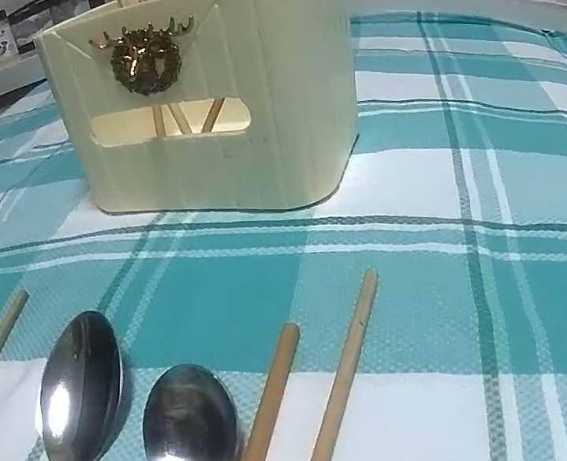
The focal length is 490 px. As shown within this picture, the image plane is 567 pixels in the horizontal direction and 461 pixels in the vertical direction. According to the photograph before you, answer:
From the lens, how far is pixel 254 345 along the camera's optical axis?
0.19 metres

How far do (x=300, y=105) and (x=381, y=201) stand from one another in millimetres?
68

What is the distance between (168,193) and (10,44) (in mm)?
777

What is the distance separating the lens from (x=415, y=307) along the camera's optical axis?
0.19m

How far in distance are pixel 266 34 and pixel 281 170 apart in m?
0.07

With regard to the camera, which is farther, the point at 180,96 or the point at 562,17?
the point at 562,17

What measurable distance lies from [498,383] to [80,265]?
0.22m

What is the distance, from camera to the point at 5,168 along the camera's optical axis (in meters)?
0.43

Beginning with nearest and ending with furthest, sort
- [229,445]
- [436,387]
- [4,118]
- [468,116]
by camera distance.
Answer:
1. [229,445]
2. [436,387]
3. [468,116]
4. [4,118]

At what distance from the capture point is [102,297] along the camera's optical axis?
0.746ft

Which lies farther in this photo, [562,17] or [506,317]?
[562,17]

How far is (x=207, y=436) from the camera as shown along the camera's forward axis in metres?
0.14

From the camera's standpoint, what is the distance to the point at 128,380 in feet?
0.60

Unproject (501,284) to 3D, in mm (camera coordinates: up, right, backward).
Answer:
(-19, 94, -195)

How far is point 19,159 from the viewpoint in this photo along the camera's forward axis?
1.452ft

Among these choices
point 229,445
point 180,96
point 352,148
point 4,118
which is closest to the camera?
point 229,445

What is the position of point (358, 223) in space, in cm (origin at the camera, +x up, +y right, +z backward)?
(0.4, 3.7, -24.3)

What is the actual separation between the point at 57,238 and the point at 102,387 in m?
0.16

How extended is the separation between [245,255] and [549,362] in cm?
14.6

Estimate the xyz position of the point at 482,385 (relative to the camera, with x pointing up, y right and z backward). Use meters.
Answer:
(-0.052, 0.071, -0.155)

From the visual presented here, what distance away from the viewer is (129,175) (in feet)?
0.90

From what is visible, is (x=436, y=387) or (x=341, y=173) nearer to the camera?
(x=436, y=387)

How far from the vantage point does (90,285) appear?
0.781 ft
